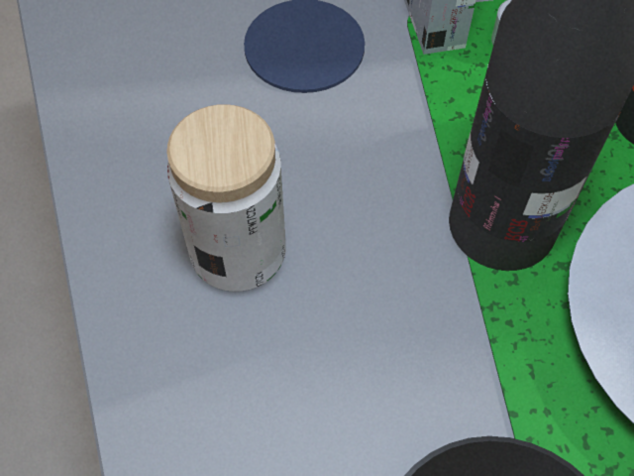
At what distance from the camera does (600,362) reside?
513 mm

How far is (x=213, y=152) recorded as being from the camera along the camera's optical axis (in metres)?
0.467

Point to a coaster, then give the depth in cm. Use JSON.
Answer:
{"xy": [304, 46], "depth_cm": 66.8}

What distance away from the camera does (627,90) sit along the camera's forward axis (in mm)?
421

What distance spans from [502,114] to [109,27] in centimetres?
37.6

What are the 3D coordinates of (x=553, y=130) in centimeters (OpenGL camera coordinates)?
(12.3, 5.6, -43.3)

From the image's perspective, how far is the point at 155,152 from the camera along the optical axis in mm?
620

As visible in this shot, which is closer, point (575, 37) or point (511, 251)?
point (575, 37)

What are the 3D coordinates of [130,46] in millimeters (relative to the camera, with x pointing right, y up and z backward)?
(-152, 156, -673)

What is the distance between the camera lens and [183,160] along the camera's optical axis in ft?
1.523

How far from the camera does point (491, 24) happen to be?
68.2 centimetres

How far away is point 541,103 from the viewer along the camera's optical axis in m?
0.420

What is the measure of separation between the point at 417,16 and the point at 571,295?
10.34 inches

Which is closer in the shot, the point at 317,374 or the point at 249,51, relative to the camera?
the point at 317,374

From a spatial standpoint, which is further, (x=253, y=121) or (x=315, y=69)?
(x=315, y=69)

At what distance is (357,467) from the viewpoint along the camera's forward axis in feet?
1.649

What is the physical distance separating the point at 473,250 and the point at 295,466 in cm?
18.6

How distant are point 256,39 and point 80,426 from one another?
32.73 inches
